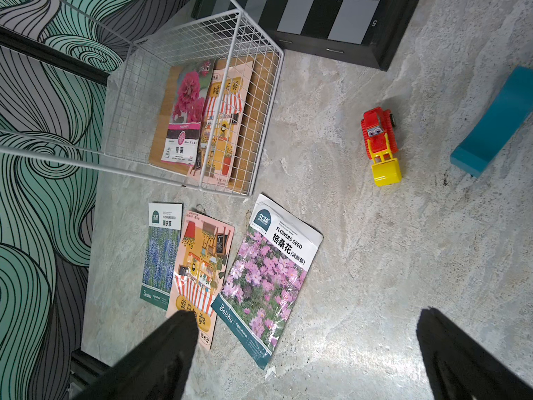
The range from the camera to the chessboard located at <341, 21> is 247 millimetres.
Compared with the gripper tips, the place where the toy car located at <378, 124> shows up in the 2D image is higher.
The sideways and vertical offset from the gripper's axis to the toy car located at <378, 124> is 72 millimetres right and 42 millimetres up.
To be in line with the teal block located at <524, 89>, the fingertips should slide 168 millimetres right.
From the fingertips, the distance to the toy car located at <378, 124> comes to 179 millimetres.
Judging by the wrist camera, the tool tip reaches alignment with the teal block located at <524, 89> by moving up.
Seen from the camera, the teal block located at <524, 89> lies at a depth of 175 millimetres.
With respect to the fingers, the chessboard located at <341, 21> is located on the right.
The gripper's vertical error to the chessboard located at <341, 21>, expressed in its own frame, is 126 millimetres up.
